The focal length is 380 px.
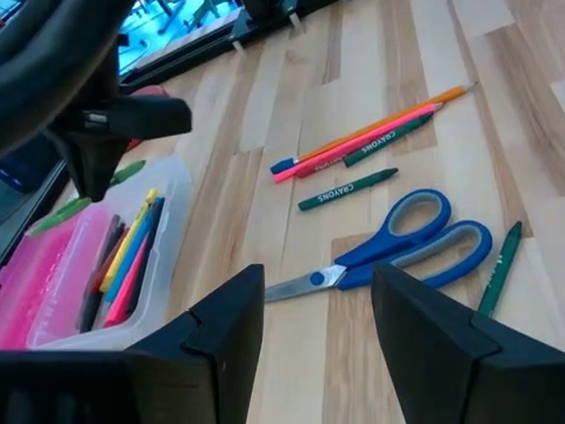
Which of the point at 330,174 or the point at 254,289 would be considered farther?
the point at 330,174

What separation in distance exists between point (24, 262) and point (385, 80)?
1.636 feet

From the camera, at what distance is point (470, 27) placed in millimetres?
387

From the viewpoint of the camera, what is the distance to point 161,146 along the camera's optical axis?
0.559m

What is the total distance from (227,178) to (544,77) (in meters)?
0.307

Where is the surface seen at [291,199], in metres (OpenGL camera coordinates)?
(0.008, 0.011, -0.355)

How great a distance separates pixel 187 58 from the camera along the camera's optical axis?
0.692m

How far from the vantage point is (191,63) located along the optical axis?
69.5 centimetres

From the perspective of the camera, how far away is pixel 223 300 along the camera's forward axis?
0.080 metres

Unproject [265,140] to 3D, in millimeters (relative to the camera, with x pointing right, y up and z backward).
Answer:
(-19, 81, -437)

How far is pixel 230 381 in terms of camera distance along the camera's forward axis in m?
0.068

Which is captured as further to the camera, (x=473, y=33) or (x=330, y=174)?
(x=473, y=33)

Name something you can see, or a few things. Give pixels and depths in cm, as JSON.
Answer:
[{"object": "scissors", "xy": [400, 249], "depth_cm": 26.0}]

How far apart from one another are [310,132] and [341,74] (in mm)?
97

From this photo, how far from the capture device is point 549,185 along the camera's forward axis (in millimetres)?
245

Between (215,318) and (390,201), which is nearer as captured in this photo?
(215,318)

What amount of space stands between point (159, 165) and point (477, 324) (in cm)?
42.5

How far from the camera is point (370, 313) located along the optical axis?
250mm
